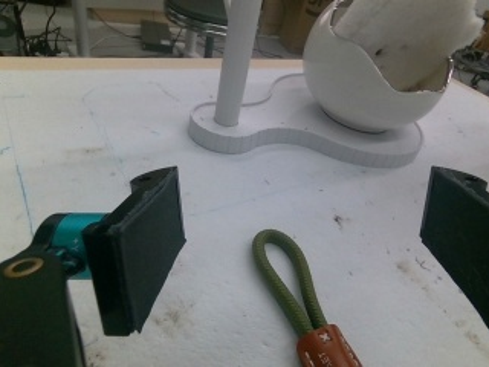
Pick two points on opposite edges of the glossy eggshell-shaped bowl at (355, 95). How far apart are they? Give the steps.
Actual span ≈ 12.2 cm
Edge pixels: (304, 47), (429, 108)
Span in the image = √((429 - 304)² + (108 - 47)²) = 139 px
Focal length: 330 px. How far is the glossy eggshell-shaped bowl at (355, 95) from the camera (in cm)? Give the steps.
Distance from the camera = focal length × actual span / span in the image = 330 × 12.2 / 139 = 29.0 cm
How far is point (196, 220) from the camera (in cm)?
19.5
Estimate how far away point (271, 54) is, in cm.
252.3
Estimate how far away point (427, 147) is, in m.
0.366
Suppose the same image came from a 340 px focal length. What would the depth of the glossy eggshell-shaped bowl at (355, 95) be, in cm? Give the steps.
Distance from the camera = focal length × actual span / span in the image = 340 × 12.2 / 139 = 29.8 cm
